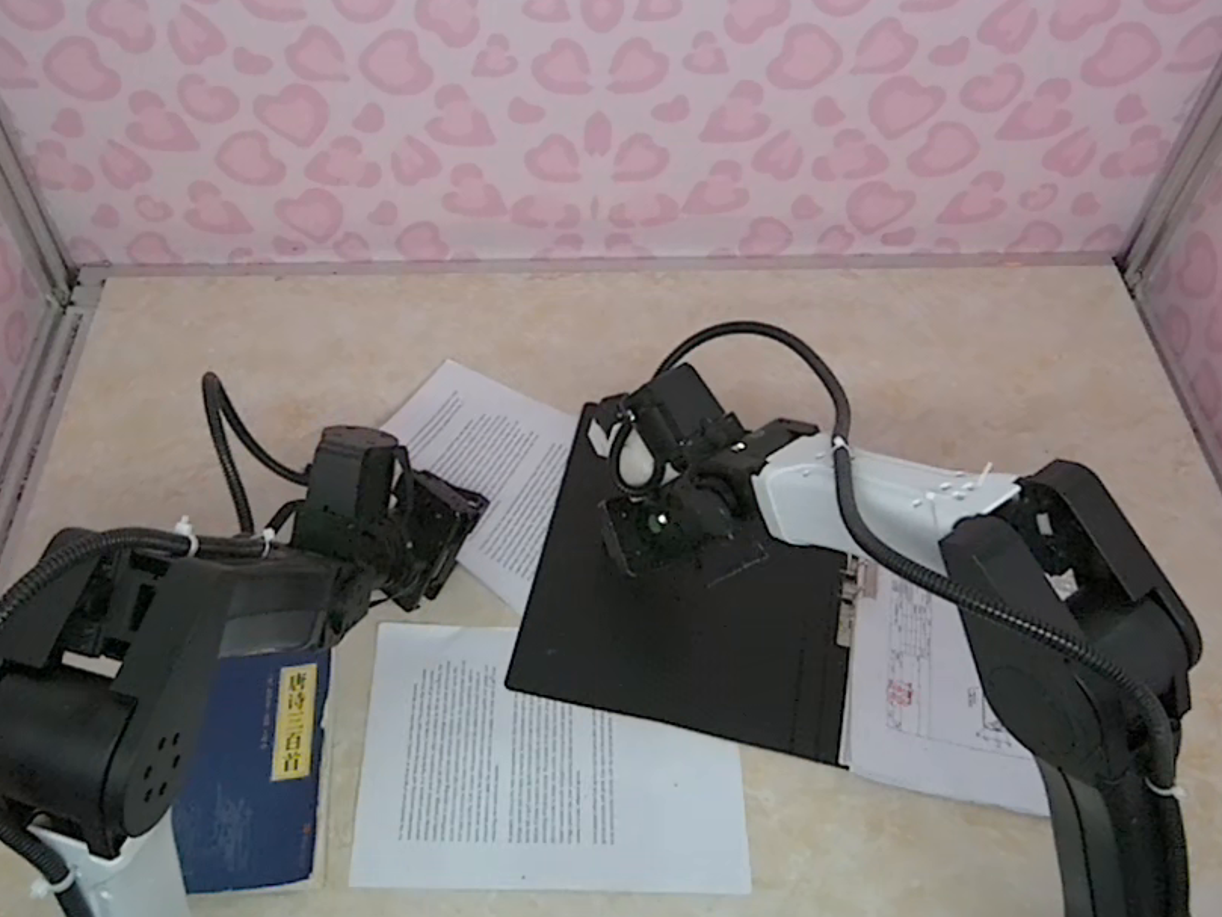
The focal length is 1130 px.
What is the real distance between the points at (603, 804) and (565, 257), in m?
0.604
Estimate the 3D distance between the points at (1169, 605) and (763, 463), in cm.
24.8
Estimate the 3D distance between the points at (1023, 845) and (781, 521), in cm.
35.4
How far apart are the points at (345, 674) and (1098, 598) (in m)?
0.590
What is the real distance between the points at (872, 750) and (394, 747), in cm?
37.6
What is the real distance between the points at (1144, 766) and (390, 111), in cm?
84.1
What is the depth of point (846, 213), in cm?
122.5
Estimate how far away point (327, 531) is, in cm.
80.0
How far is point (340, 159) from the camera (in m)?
1.165
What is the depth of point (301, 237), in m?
1.242
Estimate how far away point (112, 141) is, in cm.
114.5
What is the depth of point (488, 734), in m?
0.904
